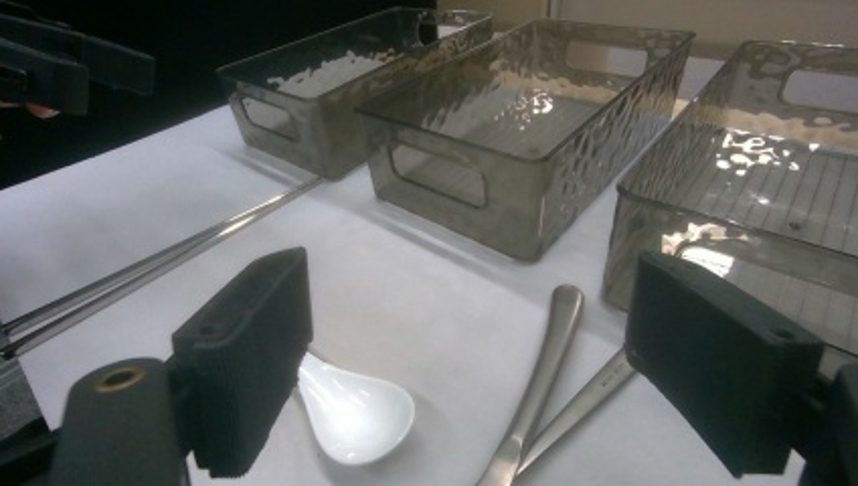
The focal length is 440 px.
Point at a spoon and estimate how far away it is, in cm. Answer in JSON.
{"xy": [359, 406], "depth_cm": 21.9}
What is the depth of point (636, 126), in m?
0.337
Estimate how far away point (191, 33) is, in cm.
55.4
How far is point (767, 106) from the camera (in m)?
0.365
